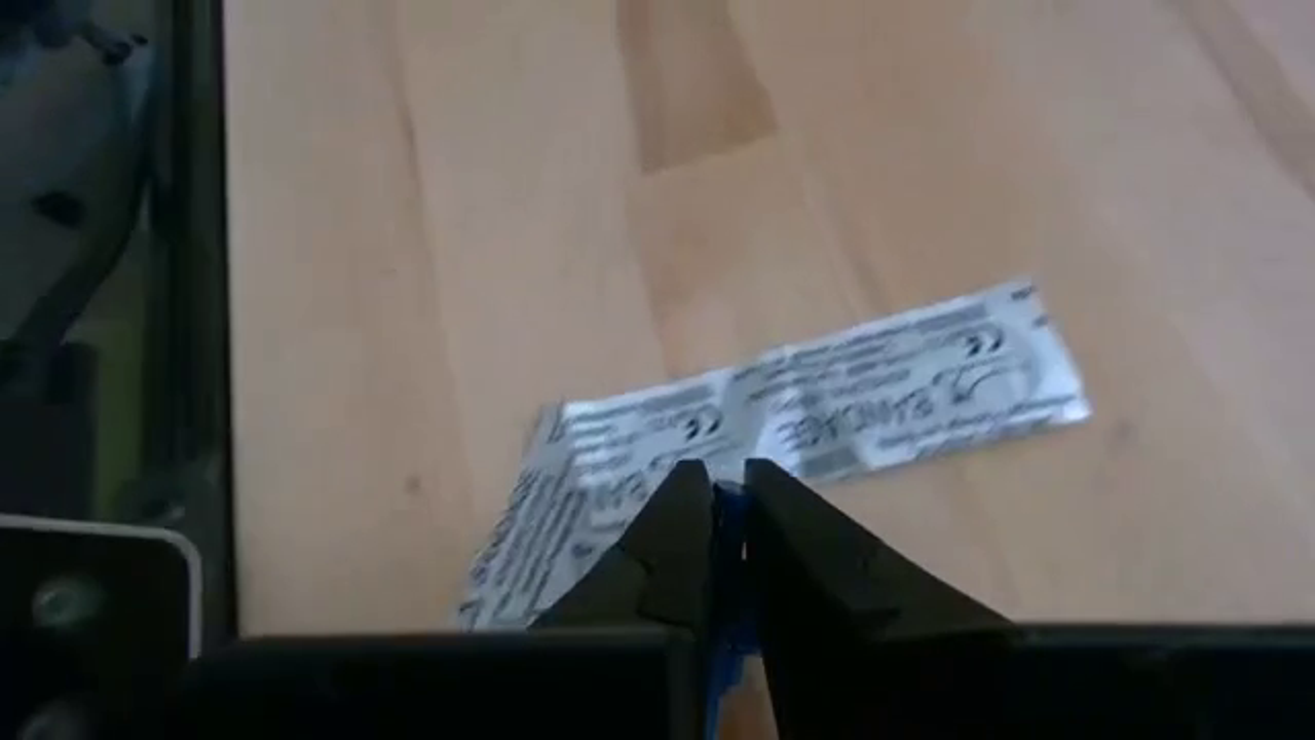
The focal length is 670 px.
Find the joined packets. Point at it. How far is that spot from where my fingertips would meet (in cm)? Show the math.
Where the fingertips would meet: at (734, 482), depth ≈ 10.9 cm
Joined packets: at (812, 420), depth ≈ 12.3 cm
Forward = object depth - fingertip depth = 12.3 - 10.9 = 1.4 cm
Right of the fingertips ≈ 1.6 cm
Down from the fingertips ≈ -0.9 cm
Distance = sqrt(forward^2 + right^2 + down^2) = sqrt(1.4^2 + 1.6^2 + (-0.9)^2) = 2.3 cm
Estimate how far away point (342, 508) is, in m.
0.134
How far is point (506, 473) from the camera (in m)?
0.130
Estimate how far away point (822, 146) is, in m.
0.142
